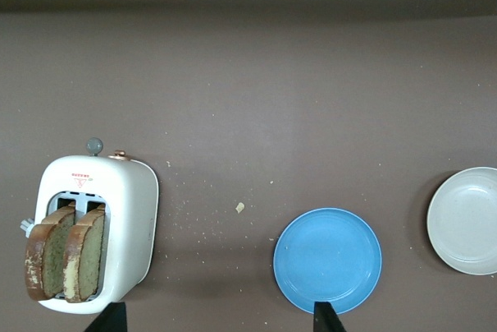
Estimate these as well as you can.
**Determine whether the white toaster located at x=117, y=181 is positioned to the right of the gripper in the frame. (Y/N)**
N

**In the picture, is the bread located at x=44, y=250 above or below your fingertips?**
above

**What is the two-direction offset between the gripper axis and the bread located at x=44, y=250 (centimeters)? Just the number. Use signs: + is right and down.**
-22, 3

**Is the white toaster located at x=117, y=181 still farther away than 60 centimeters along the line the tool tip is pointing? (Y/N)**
N

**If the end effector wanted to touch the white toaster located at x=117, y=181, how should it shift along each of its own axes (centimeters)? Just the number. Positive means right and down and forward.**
-16, -5, 28

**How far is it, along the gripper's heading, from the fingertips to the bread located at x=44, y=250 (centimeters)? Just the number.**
20

